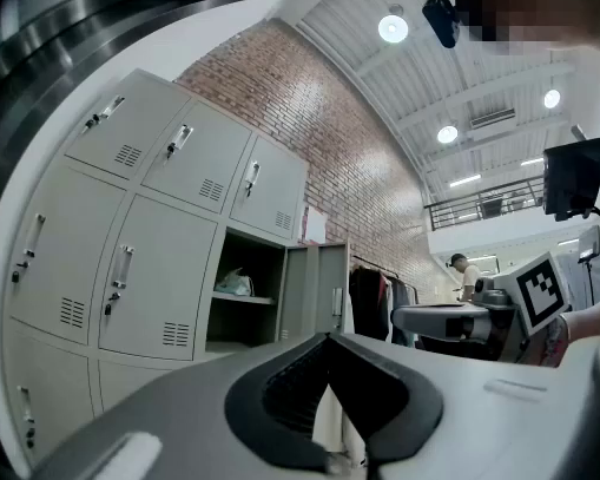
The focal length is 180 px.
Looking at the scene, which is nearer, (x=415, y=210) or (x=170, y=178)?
(x=170, y=178)

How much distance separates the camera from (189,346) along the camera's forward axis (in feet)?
1.370

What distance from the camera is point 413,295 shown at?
142.6cm

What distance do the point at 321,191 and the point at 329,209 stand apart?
6.99 inches

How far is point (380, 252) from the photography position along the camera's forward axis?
2120mm

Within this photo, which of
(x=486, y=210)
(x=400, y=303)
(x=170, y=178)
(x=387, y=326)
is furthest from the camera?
(x=486, y=210)

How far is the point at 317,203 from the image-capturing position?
1.523 m

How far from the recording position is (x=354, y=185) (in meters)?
2.002

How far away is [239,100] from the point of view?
118.1 centimetres

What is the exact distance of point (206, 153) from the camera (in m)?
0.571

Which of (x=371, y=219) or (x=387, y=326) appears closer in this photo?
(x=387, y=326)

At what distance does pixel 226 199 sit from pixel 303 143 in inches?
49.63

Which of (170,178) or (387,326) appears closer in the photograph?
(170,178)

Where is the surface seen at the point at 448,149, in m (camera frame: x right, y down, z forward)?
(4.216, -2.766, 3.852)

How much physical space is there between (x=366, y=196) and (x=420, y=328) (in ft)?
7.292

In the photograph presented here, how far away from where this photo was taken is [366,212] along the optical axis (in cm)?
205.8

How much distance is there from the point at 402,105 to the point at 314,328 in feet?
17.185

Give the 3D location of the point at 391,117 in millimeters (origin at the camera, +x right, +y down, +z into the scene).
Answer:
(2252, -3212, 3722)

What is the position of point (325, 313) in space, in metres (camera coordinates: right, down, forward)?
(0.081, 0.237, 0.541)

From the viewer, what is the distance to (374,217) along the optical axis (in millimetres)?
2190

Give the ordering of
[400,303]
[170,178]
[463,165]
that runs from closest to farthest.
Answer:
1. [170,178]
2. [400,303]
3. [463,165]

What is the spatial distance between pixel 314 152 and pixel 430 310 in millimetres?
1749

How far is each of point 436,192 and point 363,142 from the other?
4.175 meters
